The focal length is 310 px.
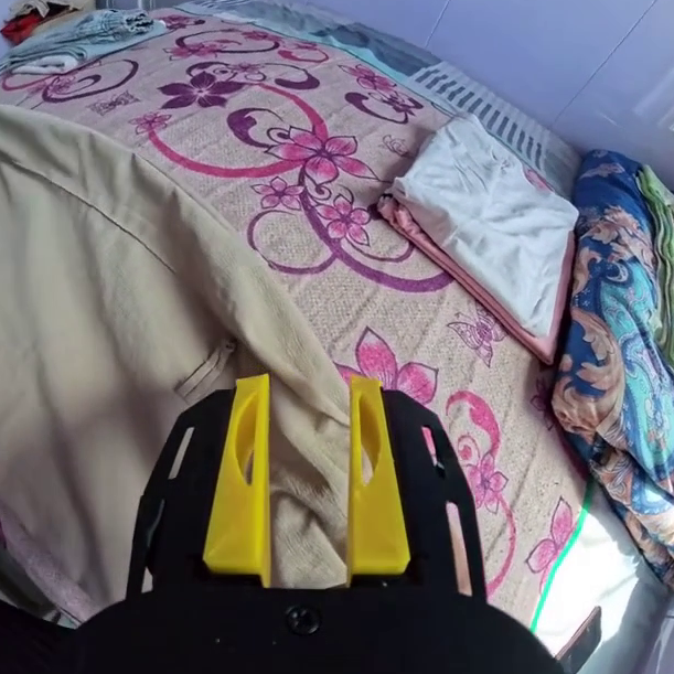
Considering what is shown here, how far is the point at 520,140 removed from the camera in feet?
2.434

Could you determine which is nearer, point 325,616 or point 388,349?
point 325,616

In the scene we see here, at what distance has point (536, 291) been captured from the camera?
1.239 feet

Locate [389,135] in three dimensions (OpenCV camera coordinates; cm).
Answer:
(9.4, -34.5, 47.4)

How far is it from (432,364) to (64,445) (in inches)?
13.77

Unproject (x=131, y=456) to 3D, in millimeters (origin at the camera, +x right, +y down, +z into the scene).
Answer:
(-156, 86, 191)

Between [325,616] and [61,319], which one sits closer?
[325,616]

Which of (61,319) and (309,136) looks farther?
(309,136)

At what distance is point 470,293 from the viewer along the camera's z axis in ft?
1.246

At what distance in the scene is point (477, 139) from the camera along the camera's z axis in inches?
18.41

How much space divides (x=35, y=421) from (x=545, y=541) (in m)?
0.549

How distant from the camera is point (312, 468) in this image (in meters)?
0.184

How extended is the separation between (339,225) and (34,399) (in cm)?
35.1

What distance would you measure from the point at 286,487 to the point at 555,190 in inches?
34.87

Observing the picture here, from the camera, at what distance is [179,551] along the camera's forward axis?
5.2 centimetres

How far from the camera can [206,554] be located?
2.07 inches

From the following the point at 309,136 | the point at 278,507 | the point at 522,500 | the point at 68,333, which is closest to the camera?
the point at 278,507

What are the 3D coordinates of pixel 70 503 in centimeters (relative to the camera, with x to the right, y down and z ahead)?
(-20.6, 12.2, 16.0)

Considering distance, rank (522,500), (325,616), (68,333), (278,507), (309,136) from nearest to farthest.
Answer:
(325,616), (278,507), (68,333), (522,500), (309,136)

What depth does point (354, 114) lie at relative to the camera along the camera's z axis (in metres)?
0.475

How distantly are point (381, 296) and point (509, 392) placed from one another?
191 mm

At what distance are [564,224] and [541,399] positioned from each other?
1.161ft

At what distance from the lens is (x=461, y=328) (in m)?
0.354
